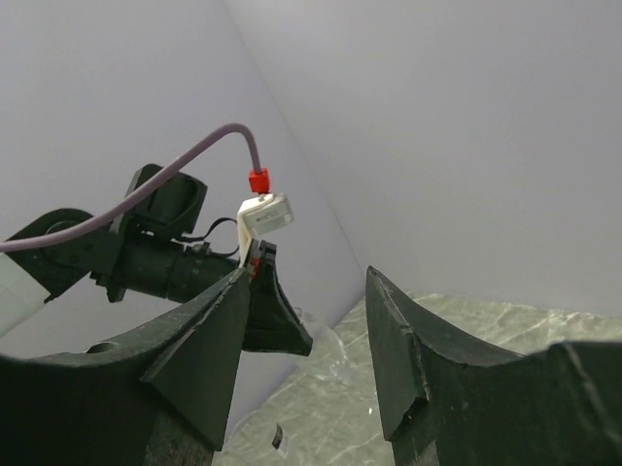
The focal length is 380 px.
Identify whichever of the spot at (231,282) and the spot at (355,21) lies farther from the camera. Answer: the spot at (355,21)
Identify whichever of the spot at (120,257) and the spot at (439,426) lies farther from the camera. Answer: the spot at (120,257)
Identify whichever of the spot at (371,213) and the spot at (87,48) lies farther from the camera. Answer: the spot at (371,213)
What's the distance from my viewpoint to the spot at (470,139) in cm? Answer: 57.2 cm
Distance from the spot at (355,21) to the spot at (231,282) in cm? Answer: 58.2 cm
